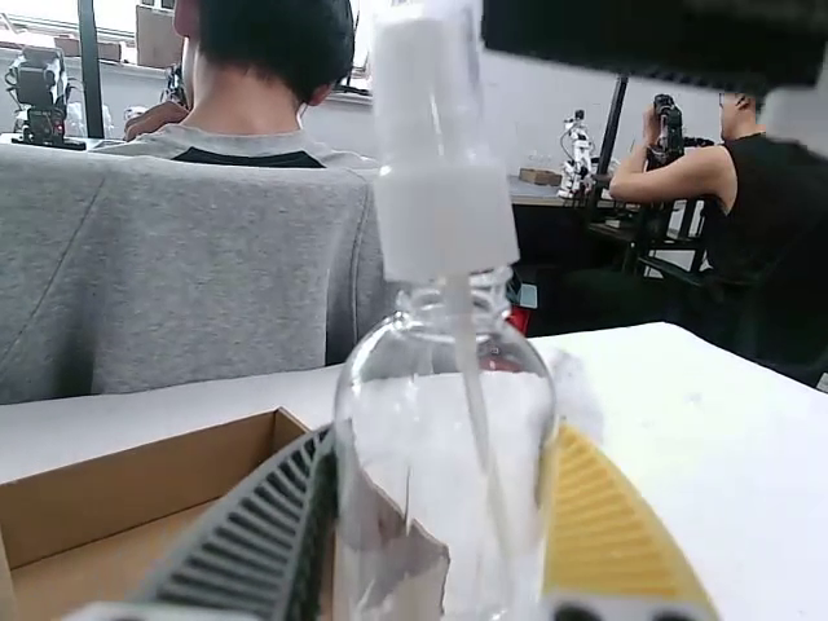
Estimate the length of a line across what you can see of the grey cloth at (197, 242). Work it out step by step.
Actual size ≈ 17.0 cm
Opposite edges: (197, 164), (197, 379)
Apparent size = 379 - 164 = 215 px
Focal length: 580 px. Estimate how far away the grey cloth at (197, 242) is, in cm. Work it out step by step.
Distance from the camera = focal length * actual size / apparent size = 580 * 17.0 / 215 = 45.9 cm
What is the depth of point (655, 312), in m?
1.778
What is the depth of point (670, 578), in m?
0.081
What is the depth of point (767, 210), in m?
1.463
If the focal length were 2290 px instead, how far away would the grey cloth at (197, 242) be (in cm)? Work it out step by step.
Distance from the camera = focal length * actual size / apparent size = 2290 * 17.0 / 215 = 181.1 cm
